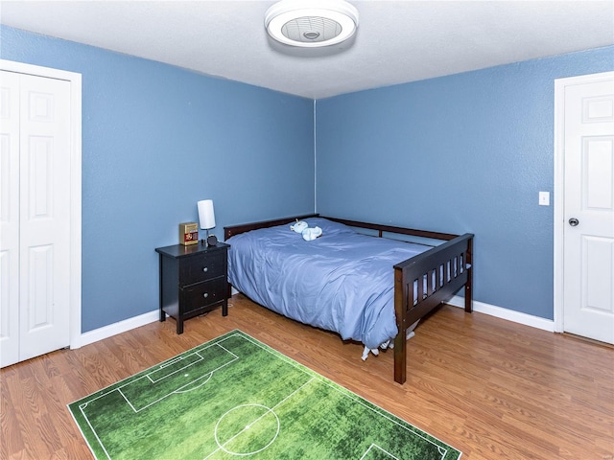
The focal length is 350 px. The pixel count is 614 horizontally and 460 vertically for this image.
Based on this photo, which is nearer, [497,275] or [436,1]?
[436,1]

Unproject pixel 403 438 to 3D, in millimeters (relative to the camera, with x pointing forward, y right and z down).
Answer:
(1737, 483, 1046)

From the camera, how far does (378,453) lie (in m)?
1.64

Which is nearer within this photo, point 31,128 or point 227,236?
point 31,128

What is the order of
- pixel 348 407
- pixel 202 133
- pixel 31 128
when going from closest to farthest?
pixel 348 407 < pixel 31 128 < pixel 202 133

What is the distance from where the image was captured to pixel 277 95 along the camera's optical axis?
408 cm

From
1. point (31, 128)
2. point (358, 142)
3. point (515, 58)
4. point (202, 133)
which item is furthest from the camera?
point (358, 142)

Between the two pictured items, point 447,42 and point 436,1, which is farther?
point 447,42

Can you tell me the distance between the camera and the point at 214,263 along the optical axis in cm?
313

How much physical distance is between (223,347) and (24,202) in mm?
1728

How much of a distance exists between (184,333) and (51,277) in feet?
3.51

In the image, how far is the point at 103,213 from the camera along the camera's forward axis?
2771 millimetres

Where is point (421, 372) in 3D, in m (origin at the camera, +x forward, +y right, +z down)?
(2.34, 0.77, 0.96)

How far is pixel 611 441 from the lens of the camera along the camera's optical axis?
1.72 meters

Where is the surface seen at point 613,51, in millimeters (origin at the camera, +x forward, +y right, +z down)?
(2551, 2255, -1316)

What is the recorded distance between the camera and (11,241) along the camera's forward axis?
2369 mm

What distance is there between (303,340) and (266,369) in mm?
507

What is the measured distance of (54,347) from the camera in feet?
8.55

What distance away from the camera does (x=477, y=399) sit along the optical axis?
205 centimetres

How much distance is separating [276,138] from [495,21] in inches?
97.9

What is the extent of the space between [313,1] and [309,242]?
2.13 metres

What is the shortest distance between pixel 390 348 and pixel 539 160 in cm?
202

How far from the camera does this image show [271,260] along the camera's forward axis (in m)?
3.09
